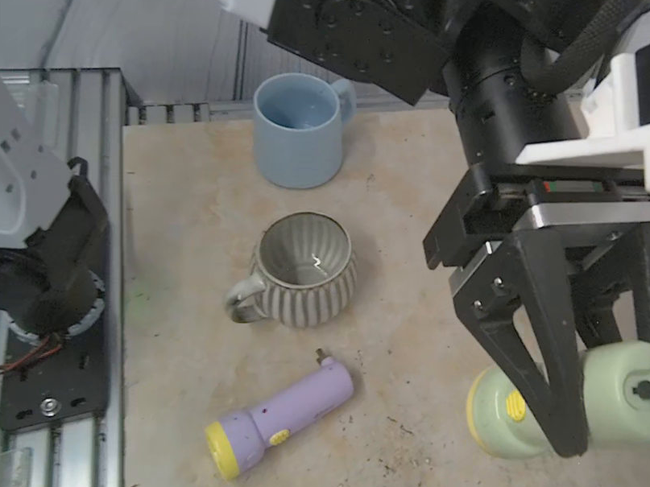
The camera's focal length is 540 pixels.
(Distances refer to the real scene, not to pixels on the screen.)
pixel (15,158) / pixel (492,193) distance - 32 centimeters
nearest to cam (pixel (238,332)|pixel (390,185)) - Pixel (238,332)
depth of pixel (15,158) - 40 centimeters
